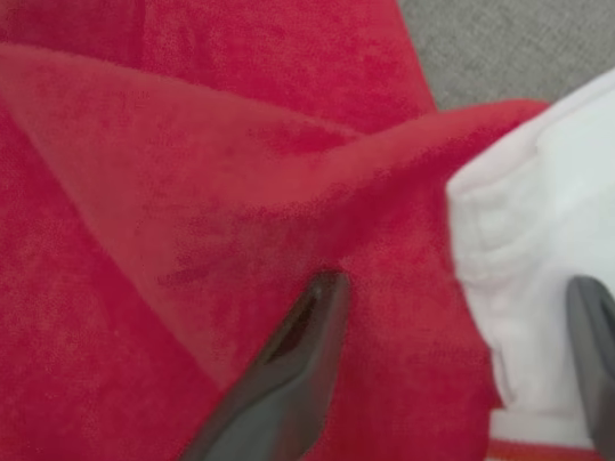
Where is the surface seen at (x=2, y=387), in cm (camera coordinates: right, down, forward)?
(-5.3, 2.8, 11.4)

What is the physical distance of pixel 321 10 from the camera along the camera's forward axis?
5.14 inches

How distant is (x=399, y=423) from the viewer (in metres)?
0.105

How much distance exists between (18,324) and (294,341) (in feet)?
0.181

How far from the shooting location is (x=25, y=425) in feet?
0.368

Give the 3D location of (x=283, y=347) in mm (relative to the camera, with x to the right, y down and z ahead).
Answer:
(-4, 18, 90)

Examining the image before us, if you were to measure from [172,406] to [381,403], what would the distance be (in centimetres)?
3.9

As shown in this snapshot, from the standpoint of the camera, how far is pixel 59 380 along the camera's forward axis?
114mm

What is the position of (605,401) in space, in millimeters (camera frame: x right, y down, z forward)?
(43, 25, 73)

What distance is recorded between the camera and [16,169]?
0.126m

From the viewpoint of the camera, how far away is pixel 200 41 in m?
0.135

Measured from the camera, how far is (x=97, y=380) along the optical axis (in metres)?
0.114

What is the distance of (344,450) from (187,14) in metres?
0.099

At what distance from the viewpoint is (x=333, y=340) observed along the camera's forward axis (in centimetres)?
9.4

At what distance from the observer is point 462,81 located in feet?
0.439

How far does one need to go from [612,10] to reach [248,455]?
13.9 cm

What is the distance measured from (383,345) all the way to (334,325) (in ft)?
0.054
